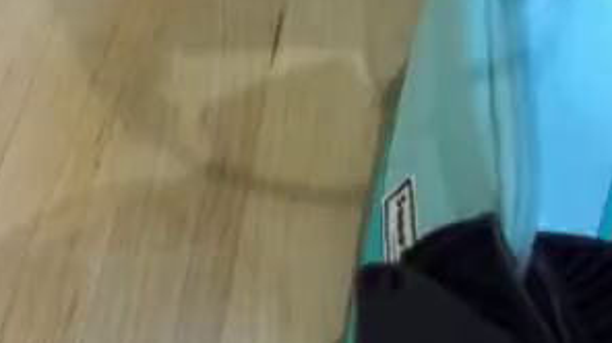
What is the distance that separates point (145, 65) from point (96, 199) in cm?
6.5

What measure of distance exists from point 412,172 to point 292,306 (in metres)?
0.077

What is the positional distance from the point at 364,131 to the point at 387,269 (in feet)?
0.511

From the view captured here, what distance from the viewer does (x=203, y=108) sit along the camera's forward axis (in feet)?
1.019

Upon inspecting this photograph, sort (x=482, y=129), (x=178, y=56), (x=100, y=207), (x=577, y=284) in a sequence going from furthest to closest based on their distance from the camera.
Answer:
(x=178, y=56) > (x=100, y=207) > (x=482, y=129) > (x=577, y=284)

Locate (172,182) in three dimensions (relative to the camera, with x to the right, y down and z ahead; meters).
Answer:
(-0.051, 0.004, 0.292)

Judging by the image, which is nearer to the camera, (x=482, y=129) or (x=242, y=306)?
(x=482, y=129)

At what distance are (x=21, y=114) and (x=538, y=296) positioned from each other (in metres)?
0.219

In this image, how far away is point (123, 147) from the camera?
0.297 metres

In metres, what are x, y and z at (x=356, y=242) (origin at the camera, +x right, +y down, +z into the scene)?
(0.019, 0.027, 0.286)

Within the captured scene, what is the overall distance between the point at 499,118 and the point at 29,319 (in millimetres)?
169

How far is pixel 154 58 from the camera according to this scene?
32.1 centimetres

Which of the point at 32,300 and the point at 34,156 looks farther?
the point at 34,156

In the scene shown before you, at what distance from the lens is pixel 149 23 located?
330 mm

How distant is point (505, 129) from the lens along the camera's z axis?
0.203m

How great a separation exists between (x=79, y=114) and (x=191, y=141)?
1.78 inches

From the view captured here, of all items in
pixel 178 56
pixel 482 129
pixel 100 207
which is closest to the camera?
pixel 482 129

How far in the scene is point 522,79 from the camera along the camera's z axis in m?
0.210

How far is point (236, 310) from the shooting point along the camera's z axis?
0.269 m

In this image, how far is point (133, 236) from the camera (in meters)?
0.279

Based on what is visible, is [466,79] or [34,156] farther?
[34,156]

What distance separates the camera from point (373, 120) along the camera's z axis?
0.316 metres

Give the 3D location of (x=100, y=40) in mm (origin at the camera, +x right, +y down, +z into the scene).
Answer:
(-86, -55, 323)
